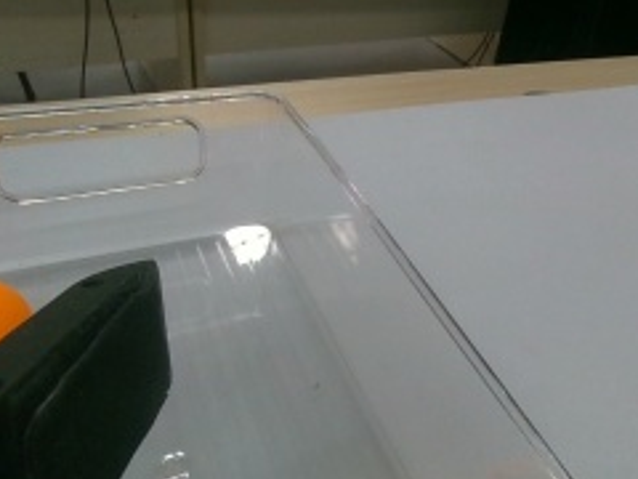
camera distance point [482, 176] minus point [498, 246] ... 5.4 centimetres
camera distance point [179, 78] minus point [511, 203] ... 119.0 centimetres
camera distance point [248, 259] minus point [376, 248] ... 9.4 centimetres
